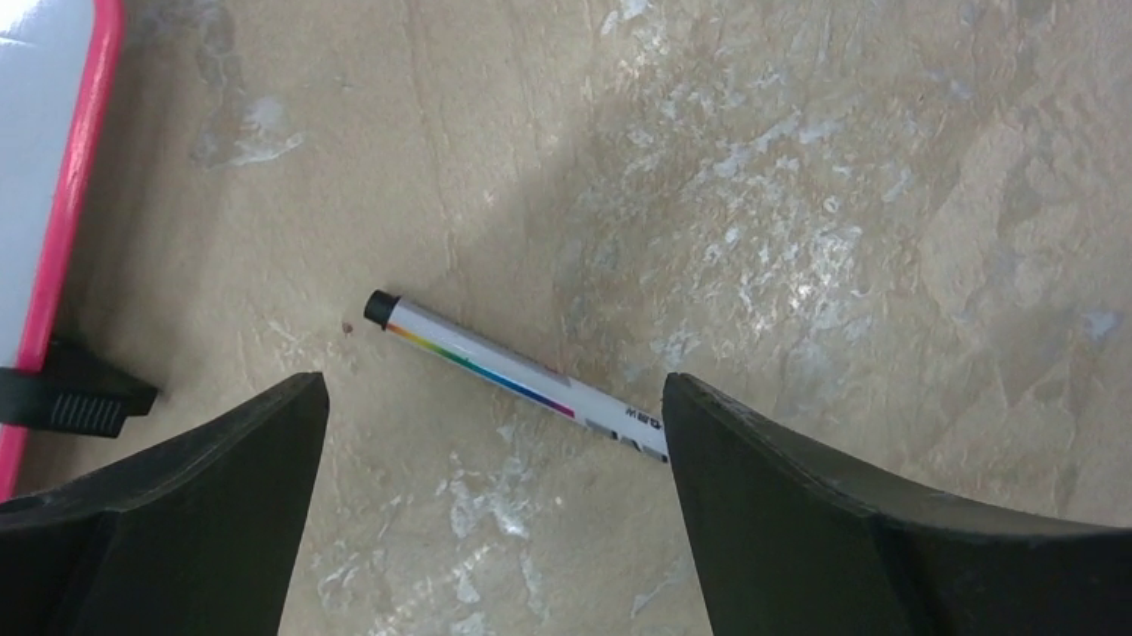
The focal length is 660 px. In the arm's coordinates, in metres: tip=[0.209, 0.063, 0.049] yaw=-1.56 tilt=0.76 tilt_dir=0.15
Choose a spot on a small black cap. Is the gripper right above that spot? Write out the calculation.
Small black cap: at (380, 303)
Spot straight below the gripper: (508, 374)
Gap right in the picture ≈ -0.035 m
Gap up in the picture ≈ 0.019 m
Picture right, in the arm's axes = (cos(yaw), sin(yaw)) = (cos(-1.56), sin(-1.56)) = (0.011, -1.000)
Picture up, in the arm's axes = (-sin(yaw), cos(yaw)) = (1.000, 0.011)
Move = gap right × picture right + gap up × picture up = -0.035 × (0.011, -1.000) + 0.019 × (1.000, 0.011) = (0.019, 0.035) m
New position = tip + move = (0.209, 0.063) + (0.019, 0.035) = (0.228, 0.098) m
Length of the move = √(0.019² + 0.035²) = 0.040 m
Lined up (within 0.02 m)? 0.040 ≥ 0.02, so no
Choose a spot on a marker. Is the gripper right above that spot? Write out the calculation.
Marker: at (595, 409)
Spot straight below the gripper: (508, 374)
Gap right in the picture ≈ 0.023 m
Gap up in the picture ≈ -0.010 m
Picture right, in the arm's axes = (cos(yaw), sin(yaw)) = (cos(-1.56), sin(-1.56)) = (0.011, -1.000)
Picture up, in the arm's axes = (-sin(yaw), cos(yaw)) = (1.000, 0.011)
Move = gap right × picture right + gap up × picture up = 0.023 × (0.011, -1.000) + (-0.010) × (1.000, 0.011) = (-0.010, -0.023) m
New position = tip + move = (0.209, 0.063) + (-0.010, -0.023) = (0.199, 0.040) m
Length of the move = √((-0.010)² + (-0.023)²) = 0.025 m
Lined up (within 0.02 m)? 0.025 ≥ 0.02, so no
